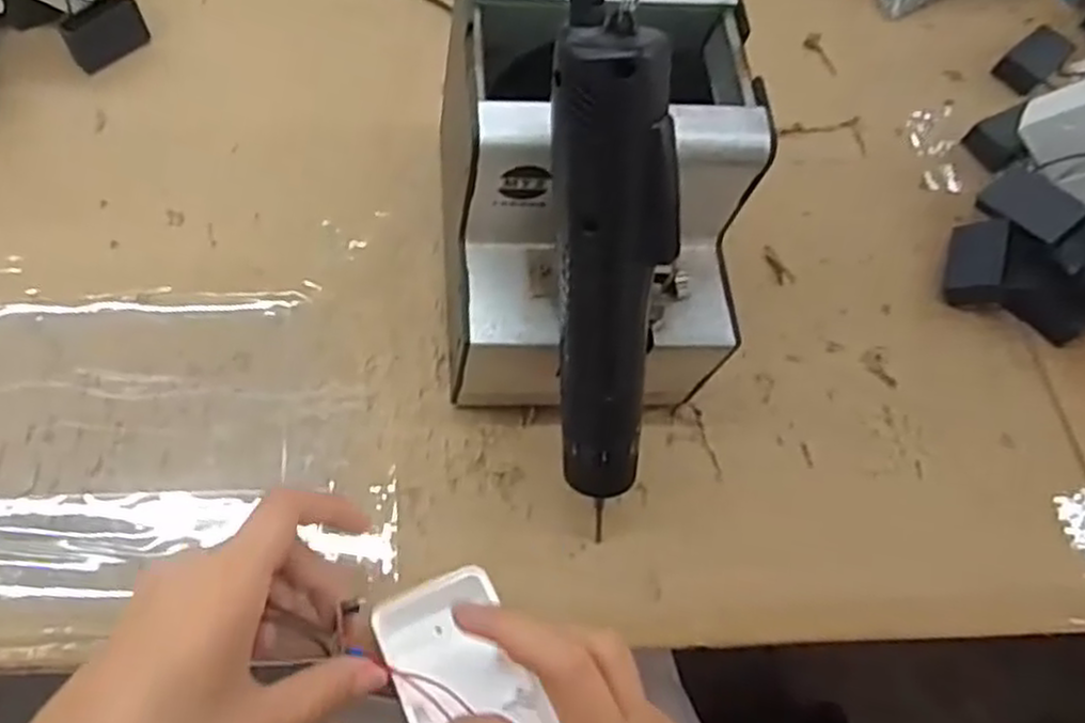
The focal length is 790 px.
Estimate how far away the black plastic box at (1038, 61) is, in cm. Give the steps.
Opposite edges: (1006, 88), (1061, 33)
Physical size ≈ 5.3 cm
Apparent size = sqrt((1061 - 1006)^2 + (88 - 33)^2) = 78 px
Depth = focal length * physical size / apparent size = 790 * 5.3 / 78 = 53.7 cm
